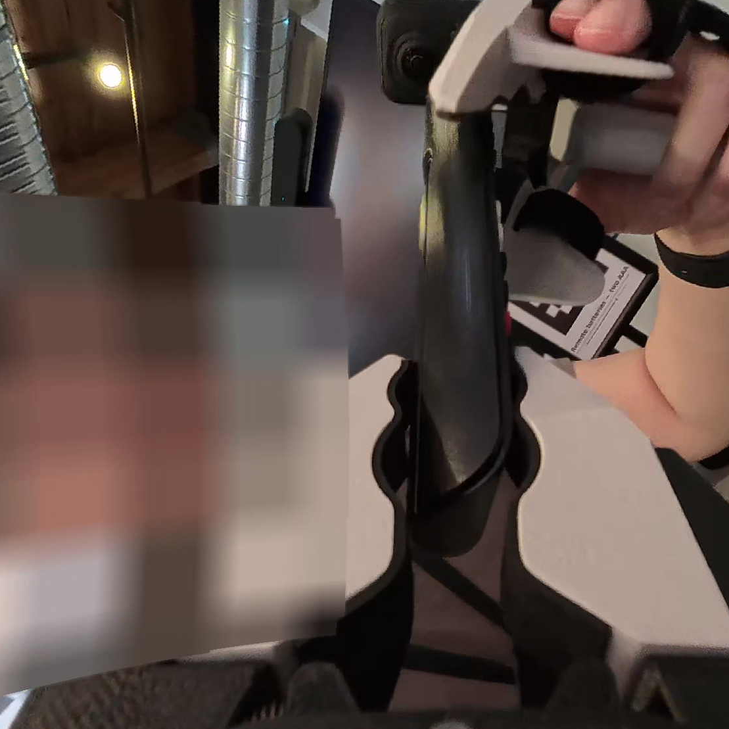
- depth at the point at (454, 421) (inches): 4.2
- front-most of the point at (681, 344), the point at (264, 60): point at (681, 344)
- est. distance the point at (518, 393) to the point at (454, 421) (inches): 0.6
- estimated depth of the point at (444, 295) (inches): 4.8
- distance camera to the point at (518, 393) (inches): 4.2
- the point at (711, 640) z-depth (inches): 2.2
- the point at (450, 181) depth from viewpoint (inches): 5.4
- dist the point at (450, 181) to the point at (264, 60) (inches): 121.5
